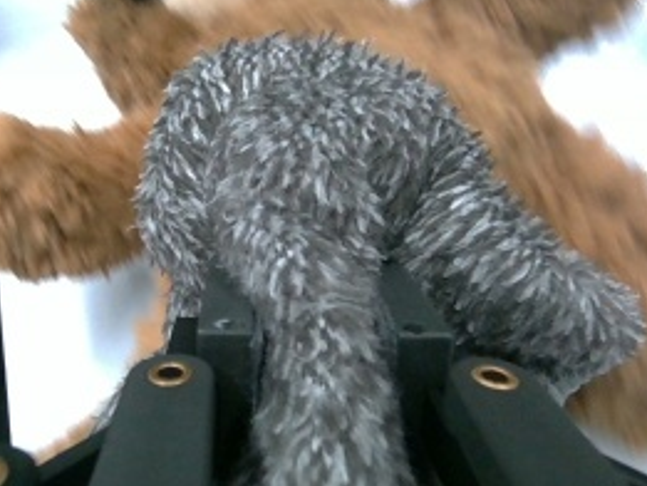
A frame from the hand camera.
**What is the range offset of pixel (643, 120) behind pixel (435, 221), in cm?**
Close to 19.0 centimeters.

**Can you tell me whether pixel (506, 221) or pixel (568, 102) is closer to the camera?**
Pixel (506, 221).

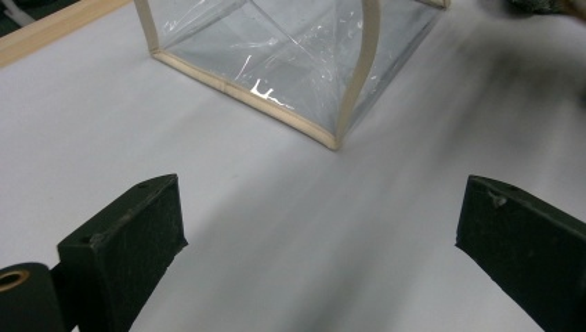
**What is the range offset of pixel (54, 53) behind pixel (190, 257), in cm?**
Close to 10.8 centimeters.

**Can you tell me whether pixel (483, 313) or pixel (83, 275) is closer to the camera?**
Pixel (83, 275).

